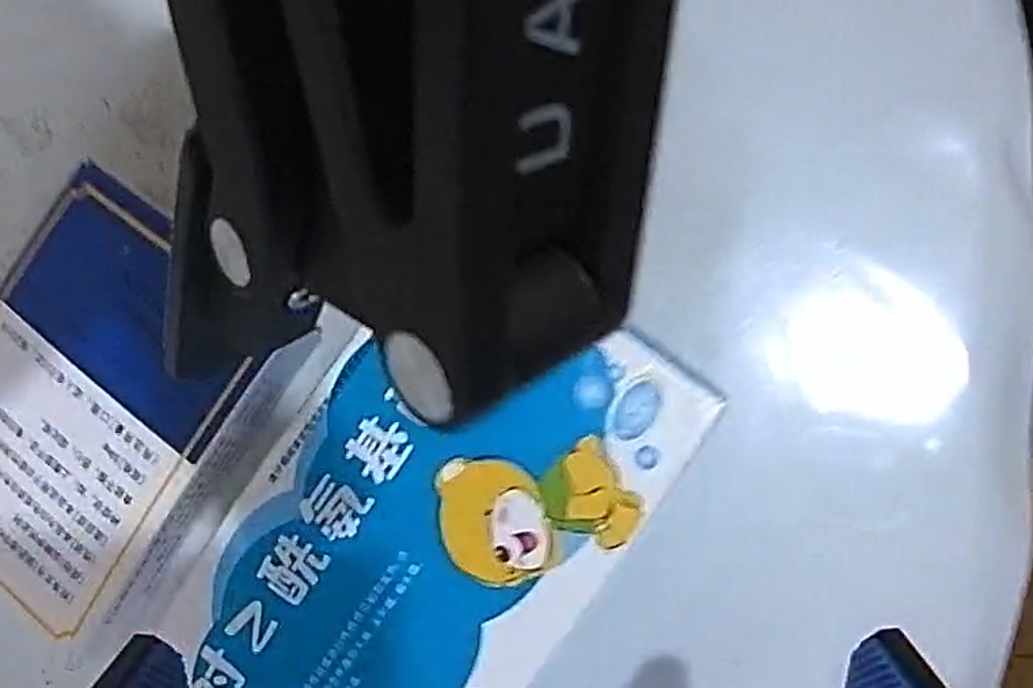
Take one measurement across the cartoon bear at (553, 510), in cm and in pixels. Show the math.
Physical size ≈ 4.1 cm
Edges: (440, 530), (639, 496)
Size in pixels = √((639 - 440)² + (530 - 496)²) = 202 px
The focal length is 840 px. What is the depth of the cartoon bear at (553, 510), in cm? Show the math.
Depth = focal length × physical size / size in pixels = 840 × 4.1 / 202 = 17.0 cm
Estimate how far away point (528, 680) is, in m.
0.164
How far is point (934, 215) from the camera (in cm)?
17.7
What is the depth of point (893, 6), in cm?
18.2
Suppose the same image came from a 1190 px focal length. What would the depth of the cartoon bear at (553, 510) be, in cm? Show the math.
Depth = focal length × physical size / size in pixels = 1190 × 4.1 / 202 = 24.2 cm
